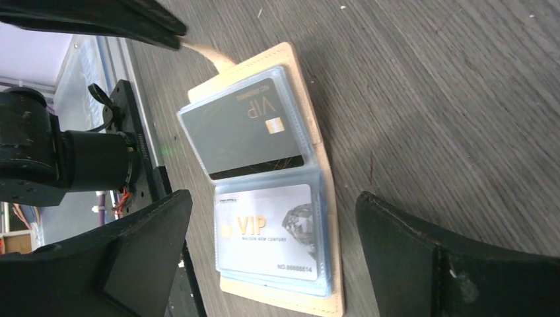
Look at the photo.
[request] Toward the dark grey VIP credit card at <238, 127>, does the pale VIP credit card at <265, 224> need to move up or down in the image? Return JSON.
[reply] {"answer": "up"}
[request] Is my hand over to the left of the dark grey VIP credit card at <238, 127>? Return JSON.
[reply] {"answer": false}
